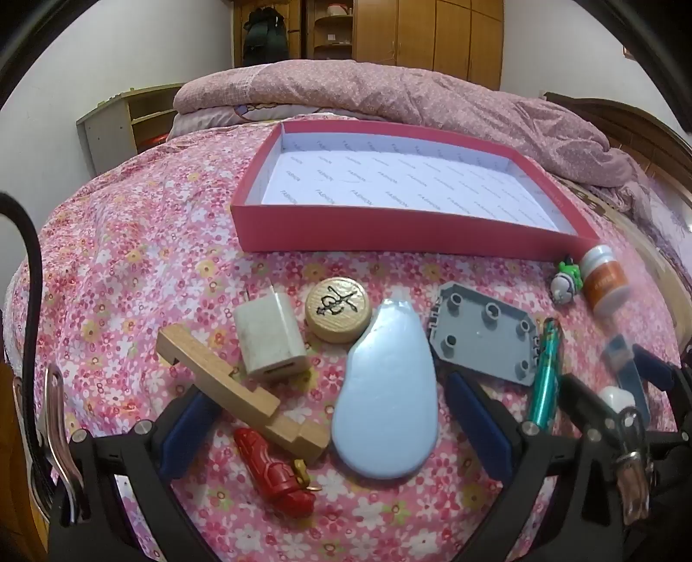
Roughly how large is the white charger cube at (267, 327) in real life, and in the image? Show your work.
Actual span ≈ 3.3 cm
Edges: (261, 297), (279, 378)
Span in pixels = √((279 − 261)² + (378 − 297)²) = 83 px
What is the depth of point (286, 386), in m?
0.11
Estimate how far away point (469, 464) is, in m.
0.08
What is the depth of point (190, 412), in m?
0.07
